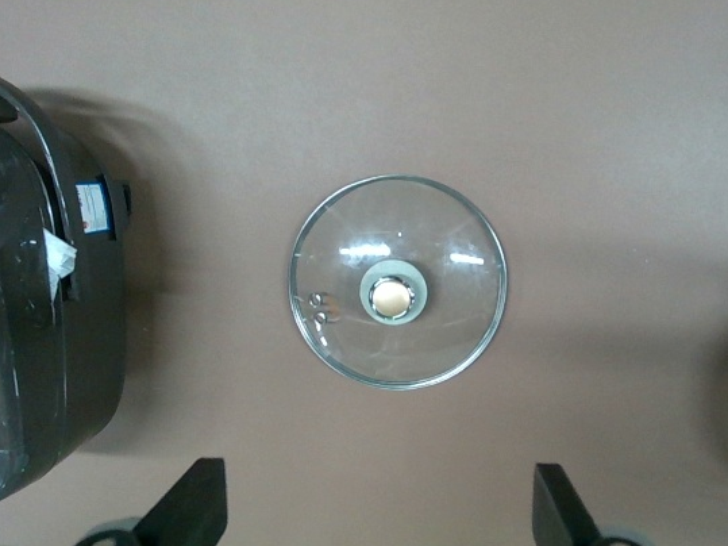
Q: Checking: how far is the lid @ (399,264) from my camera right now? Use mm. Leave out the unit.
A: 545
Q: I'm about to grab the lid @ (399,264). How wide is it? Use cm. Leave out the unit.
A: 24
